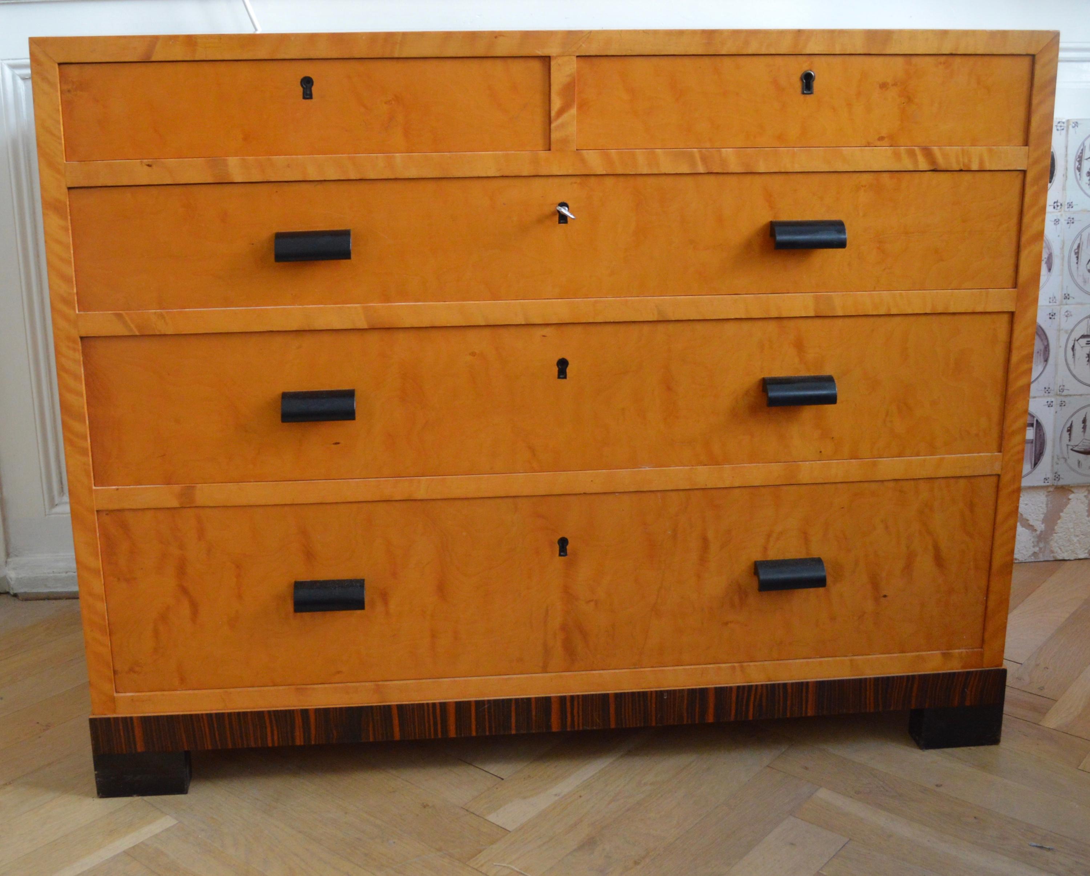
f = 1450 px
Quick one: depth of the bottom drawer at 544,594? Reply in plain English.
Measured from the camera, the bottom drawer at 544,594 is 61in away.
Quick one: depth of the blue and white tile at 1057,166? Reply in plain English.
Measured from the camera, the blue and white tile at 1057,166 is 80in away.
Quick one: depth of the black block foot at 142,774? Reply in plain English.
Measured from the camera, the black block foot at 142,774 is 61in away.
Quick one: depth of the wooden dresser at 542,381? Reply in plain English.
Measured from the camera, the wooden dresser at 542,381 is 59in away.
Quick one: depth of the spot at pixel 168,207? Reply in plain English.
Measured from the camera, the spot at pixel 168,207 is 56in away.
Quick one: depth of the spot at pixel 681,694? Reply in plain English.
Measured from the camera, the spot at pixel 681,694 is 62in away.
